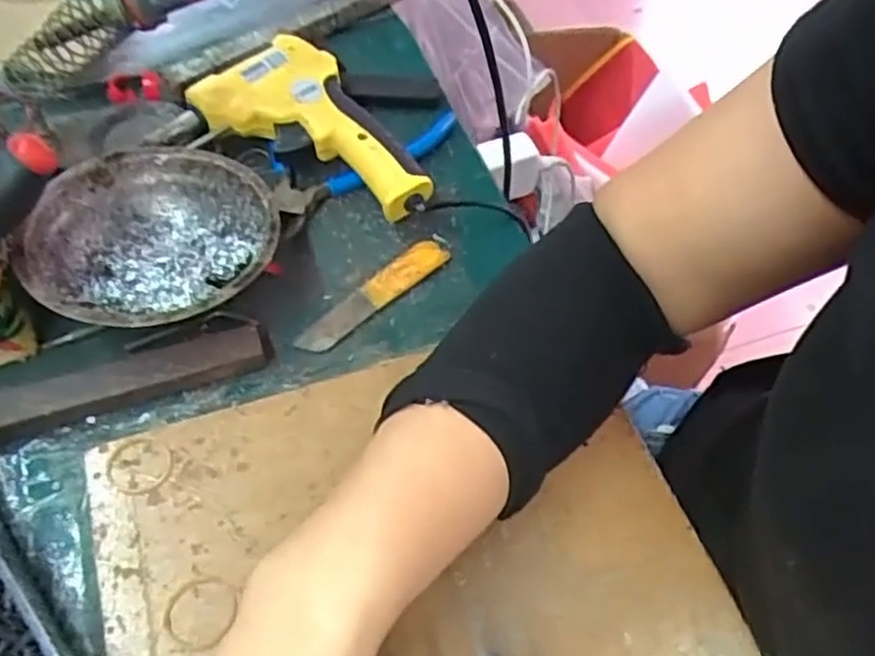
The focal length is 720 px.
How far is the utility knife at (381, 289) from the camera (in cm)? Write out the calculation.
Edges: (300, 349), (443, 244)
Actual size parallel to the image plane ≈ 9.8 cm
Size in the image = sqrt((443 - 300)^2 + (349 - 244)^2) = 177 px
Depth = focal length * actual size / size in the image = 720 * 9.8 / 177 = 39.9 cm
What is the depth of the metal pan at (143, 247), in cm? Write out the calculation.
Edges: (9, 261), (279, 214)
Actual size parallel to the image plane ≈ 14.5 cm
Size in the image = sqrt((279 - 9)^2 + (261 - 214)^2) = 274 px
Depth = focal length * actual size / size in the image = 720 * 14.5 / 274 = 38.1 cm
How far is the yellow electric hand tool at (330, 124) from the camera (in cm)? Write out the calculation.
Edges: (200, 79), (431, 197)
Actual size parallel to the image plane ≈ 15.9 cm
Size in the image = sqrt((431 - 200)^2 + (197 - 79)^2) = 259 px
Depth = focal length * actual size / size in the image = 720 * 15.9 / 259 = 44.2 cm
